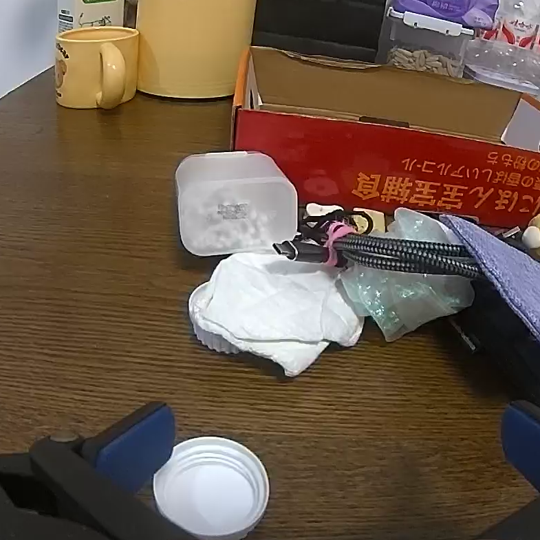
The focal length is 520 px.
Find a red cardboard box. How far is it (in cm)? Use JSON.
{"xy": [378, 137], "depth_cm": 33.7}
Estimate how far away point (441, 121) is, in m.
0.570
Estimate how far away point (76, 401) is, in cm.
20.0
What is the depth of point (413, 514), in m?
0.188
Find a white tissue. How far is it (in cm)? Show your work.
Position in the image: (275, 307)
Edges: (214, 271), (354, 344)
Size in pixels = sqrt((354 - 214)^2 + (344 - 271)^2) = 158 px
True size ≈ 7.7 cm
Depth = focal length * true size / size in pixels = 520 * 7.7 / 158 = 25.3 cm
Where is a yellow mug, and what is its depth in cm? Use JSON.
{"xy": [95, 59], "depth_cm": 44.6}
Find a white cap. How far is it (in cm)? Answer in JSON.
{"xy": [210, 488], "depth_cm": 16.8}
